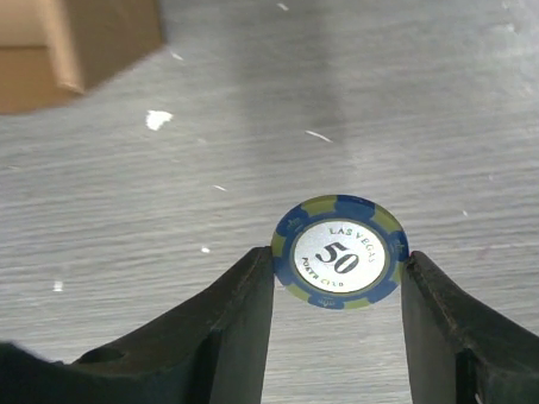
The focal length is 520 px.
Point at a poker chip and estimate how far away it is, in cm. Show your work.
Location: (339, 241)
Endpoints: (273, 251), (408, 251)
Span in the image = 408 - 273 = 135 px
True span ≈ 3.9 cm
Depth = focal length * true span / span in the image = 520 * 3.9 / 135 = 15.0 cm
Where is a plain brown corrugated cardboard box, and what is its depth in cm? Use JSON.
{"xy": [4, 12], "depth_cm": 18.7}
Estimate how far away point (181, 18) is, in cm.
18.8
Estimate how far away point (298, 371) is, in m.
0.269
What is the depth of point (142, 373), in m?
0.060
